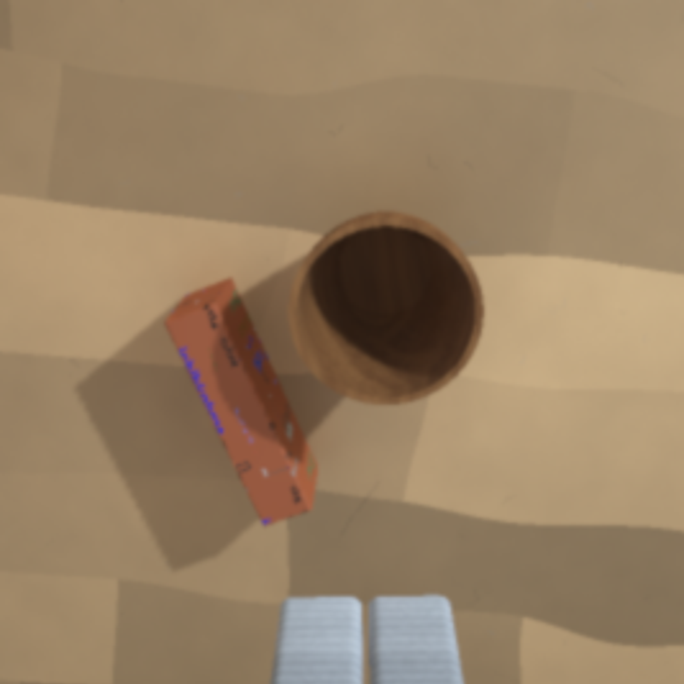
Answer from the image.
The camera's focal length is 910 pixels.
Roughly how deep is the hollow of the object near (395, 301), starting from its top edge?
About 6 centimeters

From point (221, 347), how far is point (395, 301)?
About 7 centimeters

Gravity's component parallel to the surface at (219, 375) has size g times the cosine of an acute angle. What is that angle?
About 90 deg

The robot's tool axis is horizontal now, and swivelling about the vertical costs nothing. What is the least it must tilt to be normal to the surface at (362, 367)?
About 8 deg

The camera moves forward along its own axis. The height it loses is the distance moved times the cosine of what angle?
About 18 deg

